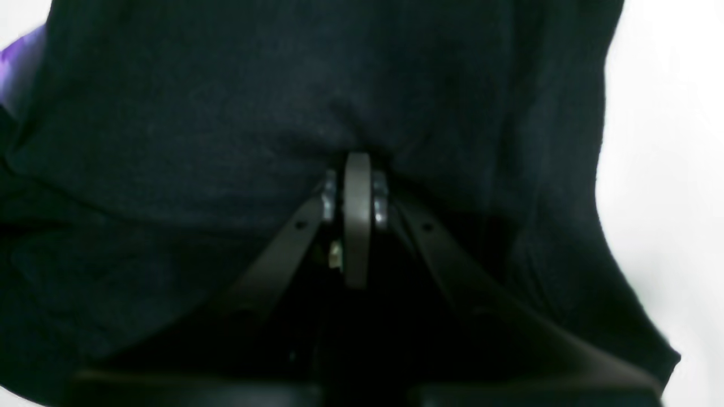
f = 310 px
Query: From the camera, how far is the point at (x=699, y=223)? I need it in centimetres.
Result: Estimated at 10.4 cm.
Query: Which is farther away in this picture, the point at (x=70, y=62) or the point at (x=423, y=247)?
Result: The more distant is the point at (x=70, y=62).
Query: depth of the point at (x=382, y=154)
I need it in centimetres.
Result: I'd estimate 11.6 cm.
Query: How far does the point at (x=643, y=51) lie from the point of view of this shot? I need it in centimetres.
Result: Estimated at 9.8 cm.
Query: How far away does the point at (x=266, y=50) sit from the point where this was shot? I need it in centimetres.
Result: Roughly 11.6 cm from the viewpoint.
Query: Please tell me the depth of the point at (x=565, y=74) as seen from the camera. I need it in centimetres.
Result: The camera is 10.3 cm from the point at (x=565, y=74).
